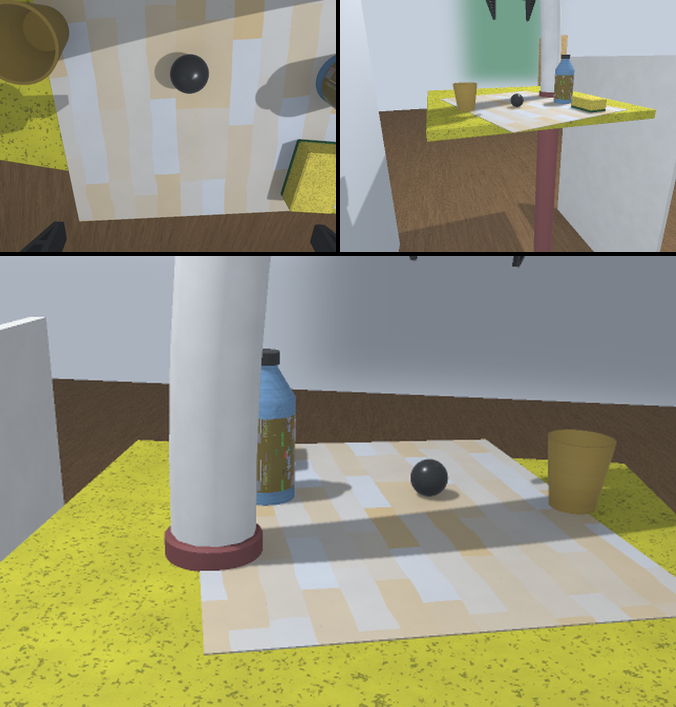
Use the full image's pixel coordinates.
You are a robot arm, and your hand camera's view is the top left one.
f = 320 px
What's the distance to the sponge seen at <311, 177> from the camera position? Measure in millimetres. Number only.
396
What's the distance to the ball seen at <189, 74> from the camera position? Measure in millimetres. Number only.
329
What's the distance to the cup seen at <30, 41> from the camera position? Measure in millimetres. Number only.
348
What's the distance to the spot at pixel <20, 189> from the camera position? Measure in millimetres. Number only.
1488
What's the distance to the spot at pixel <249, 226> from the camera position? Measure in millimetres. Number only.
1625
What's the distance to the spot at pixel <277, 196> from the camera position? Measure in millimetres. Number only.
453
